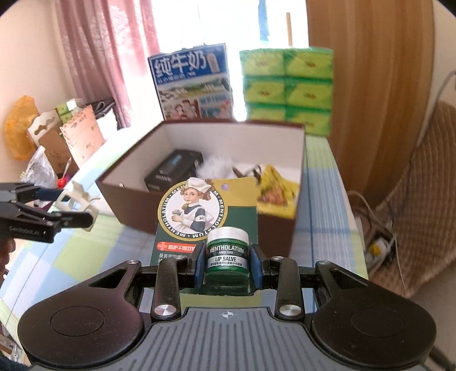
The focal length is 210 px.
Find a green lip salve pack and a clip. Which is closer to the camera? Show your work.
Green lip salve pack: at (227, 254), depth: about 13.0 cm
Clip: at (75, 197), depth: about 22.7 cm
Compare the depths: 13.0 < 22.7
Answer: green lip salve pack
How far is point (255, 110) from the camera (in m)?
0.610
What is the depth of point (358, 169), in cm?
76.3
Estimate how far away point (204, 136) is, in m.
0.492
